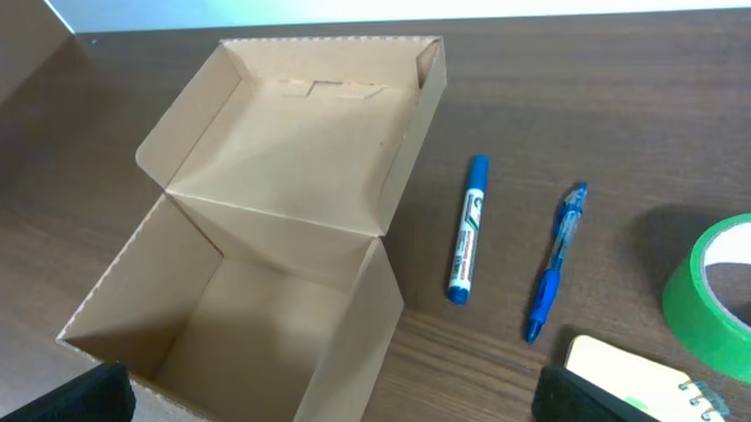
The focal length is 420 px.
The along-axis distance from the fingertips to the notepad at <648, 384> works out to 5 inches.
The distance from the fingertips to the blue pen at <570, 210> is 12 inches.
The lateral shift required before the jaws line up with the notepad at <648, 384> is 7 inches to the right.
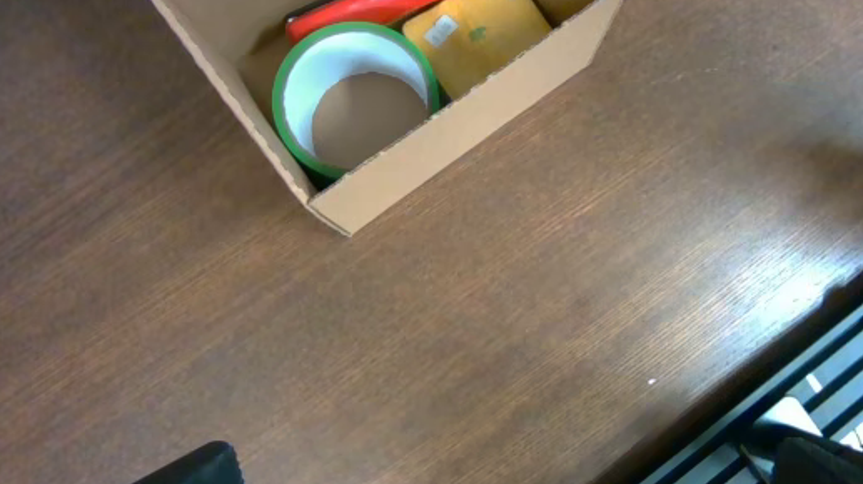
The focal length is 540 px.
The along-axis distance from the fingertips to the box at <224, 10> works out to 10 inches.
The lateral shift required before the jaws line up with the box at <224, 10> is 6 inches to the left.
